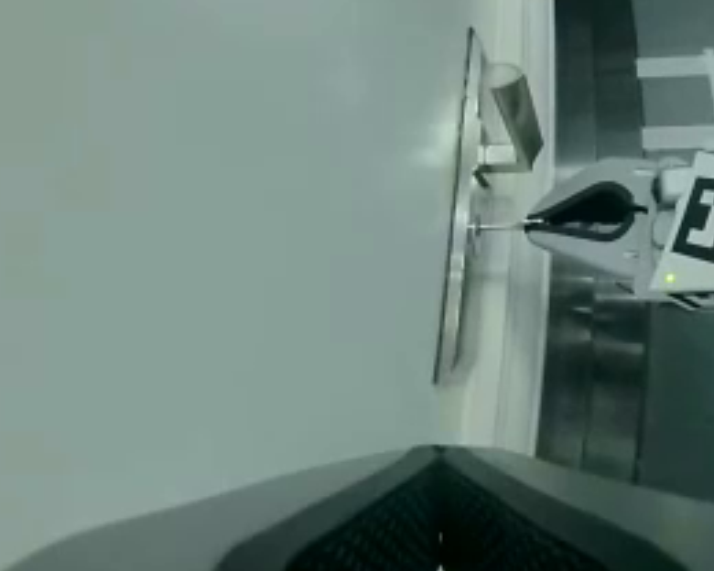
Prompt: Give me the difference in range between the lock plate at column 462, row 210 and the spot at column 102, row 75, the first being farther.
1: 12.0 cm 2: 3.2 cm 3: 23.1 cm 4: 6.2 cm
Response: 3: 23.1 cm

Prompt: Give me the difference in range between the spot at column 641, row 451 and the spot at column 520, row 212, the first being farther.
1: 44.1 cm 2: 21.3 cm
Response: 2: 21.3 cm

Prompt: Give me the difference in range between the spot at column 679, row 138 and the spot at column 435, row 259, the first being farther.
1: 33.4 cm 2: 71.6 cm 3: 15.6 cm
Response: 1: 33.4 cm

